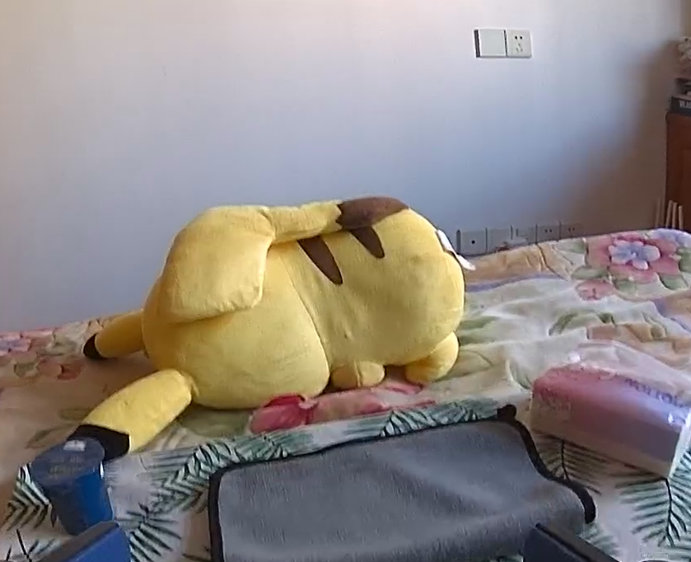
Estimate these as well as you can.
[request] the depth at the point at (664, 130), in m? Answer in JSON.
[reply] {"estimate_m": 1.79}
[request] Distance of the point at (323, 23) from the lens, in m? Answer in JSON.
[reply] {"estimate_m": 1.56}
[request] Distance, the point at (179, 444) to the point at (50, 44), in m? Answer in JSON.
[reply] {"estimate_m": 1.32}
